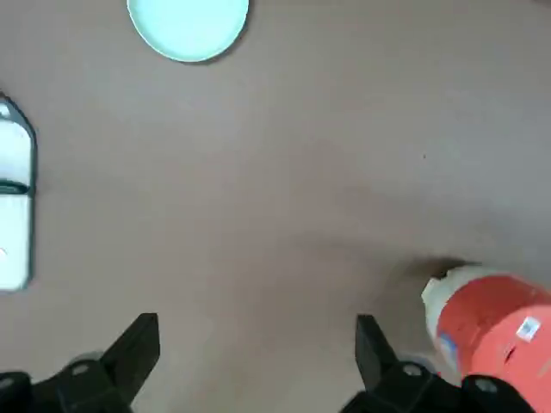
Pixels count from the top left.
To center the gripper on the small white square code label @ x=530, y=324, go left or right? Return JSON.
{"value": "right"}
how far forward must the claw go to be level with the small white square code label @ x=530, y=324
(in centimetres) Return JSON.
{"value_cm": 25.6}
